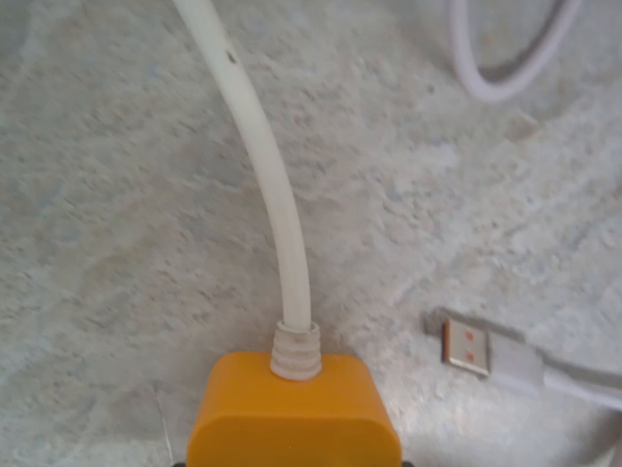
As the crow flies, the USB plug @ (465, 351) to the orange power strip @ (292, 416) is 2.2 inches.
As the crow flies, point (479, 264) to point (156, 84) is 3.7 inches.
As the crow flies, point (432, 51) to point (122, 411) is 4.9 inches.
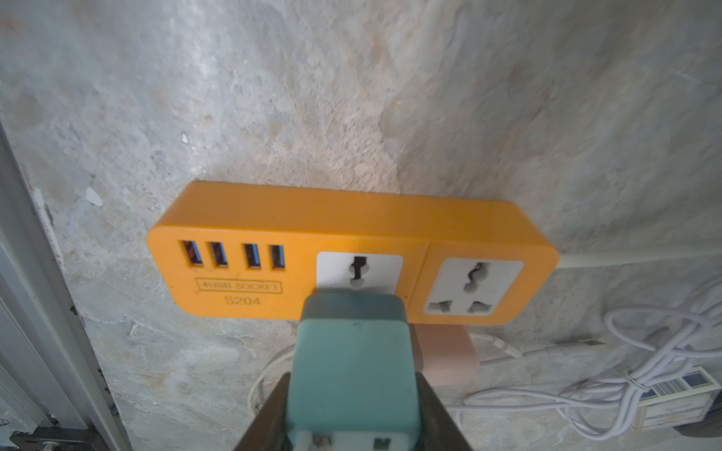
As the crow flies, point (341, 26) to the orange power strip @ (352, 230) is 2.5 inches.
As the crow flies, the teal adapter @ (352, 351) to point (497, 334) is 6.2 inches.
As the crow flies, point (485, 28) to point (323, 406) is 4.8 inches.
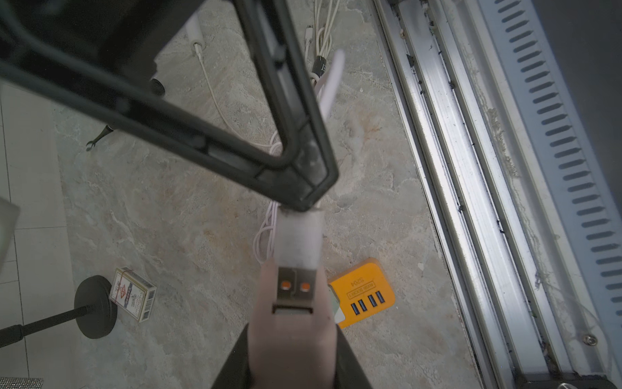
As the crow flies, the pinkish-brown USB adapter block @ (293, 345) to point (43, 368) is 26.6 inches.
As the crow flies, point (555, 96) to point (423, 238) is 7.3 inches.
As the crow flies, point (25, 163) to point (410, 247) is 29.8 inches.
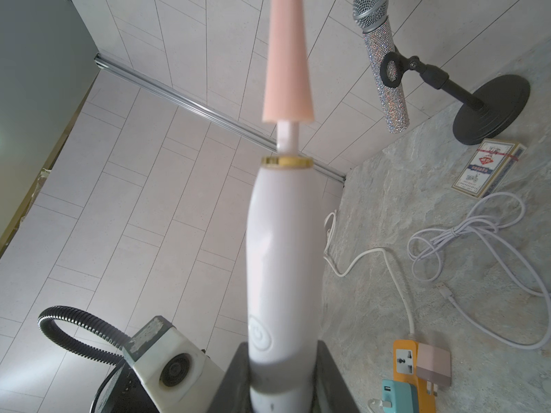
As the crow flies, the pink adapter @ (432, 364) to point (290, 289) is 15.5 inches.
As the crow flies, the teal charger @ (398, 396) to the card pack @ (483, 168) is 14.1 inches.
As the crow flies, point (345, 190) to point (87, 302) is 35.9 inches.
